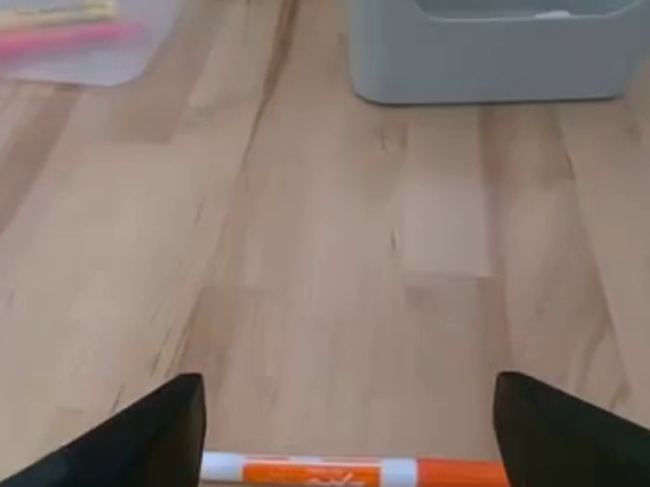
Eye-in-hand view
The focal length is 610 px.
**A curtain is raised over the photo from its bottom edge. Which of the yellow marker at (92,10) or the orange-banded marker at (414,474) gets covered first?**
the orange-banded marker

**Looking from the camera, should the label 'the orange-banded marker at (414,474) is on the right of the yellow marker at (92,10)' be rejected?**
no

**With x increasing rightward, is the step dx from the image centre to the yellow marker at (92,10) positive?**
no

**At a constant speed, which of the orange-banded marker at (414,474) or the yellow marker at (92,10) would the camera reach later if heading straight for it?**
the yellow marker

